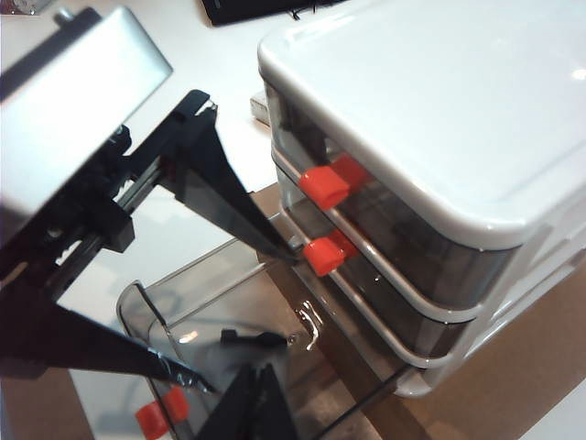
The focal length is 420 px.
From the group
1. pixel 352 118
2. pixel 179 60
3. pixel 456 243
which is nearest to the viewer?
pixel 456 243

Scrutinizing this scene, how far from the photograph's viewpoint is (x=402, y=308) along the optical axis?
17.8 cm

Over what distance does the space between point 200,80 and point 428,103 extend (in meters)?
0.503

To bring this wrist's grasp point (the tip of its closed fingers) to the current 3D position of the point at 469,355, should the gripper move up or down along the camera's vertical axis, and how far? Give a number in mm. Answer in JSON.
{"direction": "down", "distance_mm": 41}

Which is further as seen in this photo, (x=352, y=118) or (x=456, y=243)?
(x=352, y=118)

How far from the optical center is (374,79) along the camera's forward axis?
0.158 m

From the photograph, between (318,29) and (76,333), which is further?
(318,29)

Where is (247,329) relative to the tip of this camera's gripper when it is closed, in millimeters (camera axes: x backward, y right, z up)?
(-261, -34, -58)

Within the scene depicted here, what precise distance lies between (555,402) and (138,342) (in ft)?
0.716

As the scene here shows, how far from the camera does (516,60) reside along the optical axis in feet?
0.524

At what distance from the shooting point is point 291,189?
22.6cm

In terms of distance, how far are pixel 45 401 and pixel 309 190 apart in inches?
12.07

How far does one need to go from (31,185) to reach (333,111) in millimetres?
95

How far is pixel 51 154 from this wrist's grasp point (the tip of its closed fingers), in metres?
0.073

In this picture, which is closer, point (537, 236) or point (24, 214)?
point (24, 214)

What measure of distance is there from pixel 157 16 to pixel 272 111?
64.2 cm

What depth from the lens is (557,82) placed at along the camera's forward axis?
150 mm

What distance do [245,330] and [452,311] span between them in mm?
236

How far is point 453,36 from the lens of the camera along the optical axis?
0.173 metres

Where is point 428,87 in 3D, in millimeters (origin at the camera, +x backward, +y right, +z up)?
(-153, 47, 48)

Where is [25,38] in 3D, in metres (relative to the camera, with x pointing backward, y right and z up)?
(-0.693, -0.455, 0.299)

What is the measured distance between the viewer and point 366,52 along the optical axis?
0.554 feet

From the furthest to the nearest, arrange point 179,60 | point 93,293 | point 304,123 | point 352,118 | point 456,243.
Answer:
point 179,60 > point 93,293 > point 304,123 > point 352,118 > point 456,243

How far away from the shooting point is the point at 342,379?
1.063 feet

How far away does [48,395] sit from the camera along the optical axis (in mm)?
332

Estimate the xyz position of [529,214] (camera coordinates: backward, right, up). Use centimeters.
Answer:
(-11.6, 6.4, 0.1)

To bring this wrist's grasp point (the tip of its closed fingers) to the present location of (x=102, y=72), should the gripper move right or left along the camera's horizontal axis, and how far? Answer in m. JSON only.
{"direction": "left", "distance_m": 0.043}
